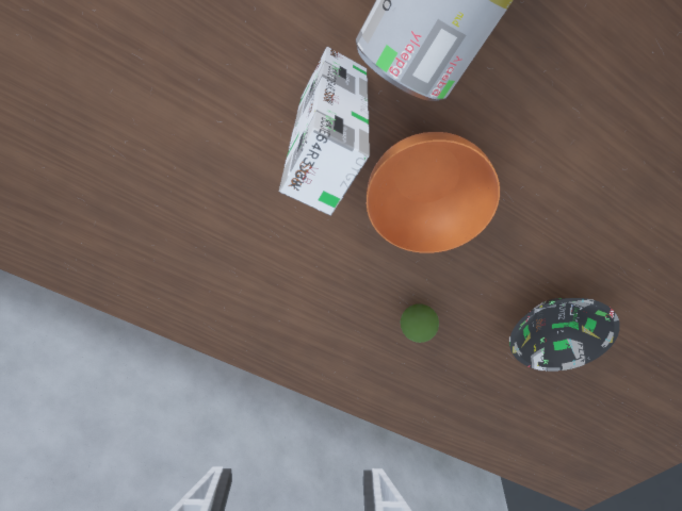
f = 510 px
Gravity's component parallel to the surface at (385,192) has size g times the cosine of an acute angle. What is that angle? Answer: 48°
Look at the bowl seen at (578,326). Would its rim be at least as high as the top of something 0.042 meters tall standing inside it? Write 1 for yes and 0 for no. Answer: 0
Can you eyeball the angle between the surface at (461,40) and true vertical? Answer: 65°
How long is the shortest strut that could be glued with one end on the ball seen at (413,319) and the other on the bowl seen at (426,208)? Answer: 0.096 meters
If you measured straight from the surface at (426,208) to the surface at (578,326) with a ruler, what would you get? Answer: 0.230 meters
